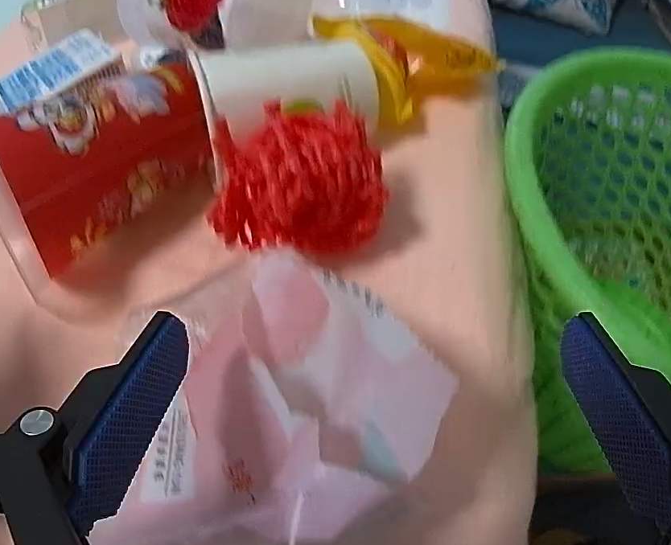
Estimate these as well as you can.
less depth (the spot at (222, 495) vs the spot at (250, 329)) = the spot at (222, 495)
less depth (the pink plastic bag at (291, 427) vs the spot at (420, 222)) = the pink plastic bag at (291, 427)
less depth (the spot at (546, 58) vs the spot at (169, 391)) = the spot at (169, 391)
the spot at (358, 526) z-depth = 3.7 inches
viewer distance to the spot at (610, 387) = 3.3 inches
distance the pink plastic bag at (291, 427) to the spot at (250, 329) = 1.5 inches
the spot at (420, 222) to the spot at (169, 391) dist = 5.8 inches
